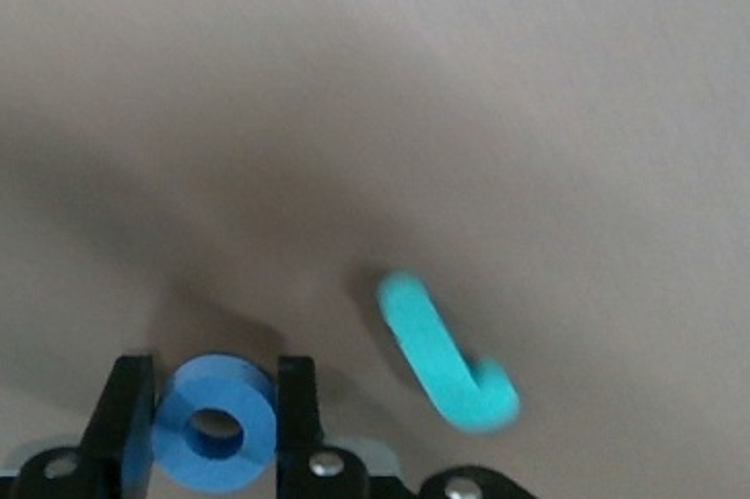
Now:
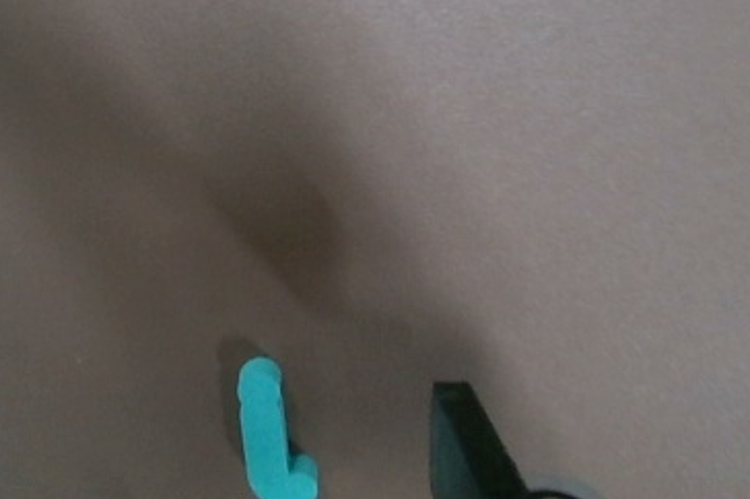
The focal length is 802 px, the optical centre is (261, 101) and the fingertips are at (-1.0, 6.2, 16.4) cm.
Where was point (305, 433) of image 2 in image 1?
[476, 337]
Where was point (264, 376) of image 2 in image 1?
[407, 293]
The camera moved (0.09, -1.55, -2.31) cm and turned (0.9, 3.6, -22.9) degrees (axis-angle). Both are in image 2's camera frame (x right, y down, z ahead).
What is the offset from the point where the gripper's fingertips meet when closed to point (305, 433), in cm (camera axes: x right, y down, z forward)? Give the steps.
In image 1: (476, 337)
Lens distortion: small
With the camera's turn undone = (476, 337) rotated by (-0.9, -3.6, 22.9) degrees = (315, 403)
Parallax in y = 403 - 433 = -30 px
Pixels from centre = 403 - 101 = 302 px
Depth = (focal length * move down - pixels from centre * move ahead) / parallax = (802 * (-1.55) - 302 * (-2.31)) / (-30) = (-1243.1 - (-697.62)) / (-30) = -545.48 / (-30) = 18.2 cm
Right of the camera = (x - centre x) * depth / focal length = (305 - 261) * 18.2 / 802 = 1.0 cm
Down from the camera = (y - centre y) * depth / focal length = (433 - 101) * 18.2 / 802 = 7.5 cm
From the fingertips = (right, down, depth) - fingertips = (1.0, 7.5, 18.2) - (-1.0, 6.2, 16.4) = (2.0, 1.3, 1.8) cm
If I closed now, would that point be between the fingertips? no
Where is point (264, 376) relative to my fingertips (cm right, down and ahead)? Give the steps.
In image 1: (407, 293)
Lens distortion: small
With the camera's turn undone = (407, 293) rotated by (-0.9, -3.6, 22.9) degrees = (269, 337)
Parallax in y = 337 - 376 = -39 px
Pixels from centre = 337 - 101 = 236 px
Depth = (focal length * move down - pixels from centre * move ahead) / parallax = (802 * (-1.55) - 236 * (-2.31)) / (-39) = (-1243.1 - (-545.16)) / (-39) = -697.94 / (-39) = 17.9 cm
Right of the camera = (x - centre x) * depth / focal length = (264 - 261) * 17.9 / 802 = 0.1 cm
Down from the camera = (y - centre y) * depth / focal length = (376 - 101) * 17.9 / 802 = 6.1 cm
From the fingertips = (right, down, depth) - fingertips = (0.1, 6.1, 17.9) - (-1.0, 6.2, 16.4) = (1.1, -0.1, 1.5) cm
If I closed now, would that point be between the fingertips? maybe
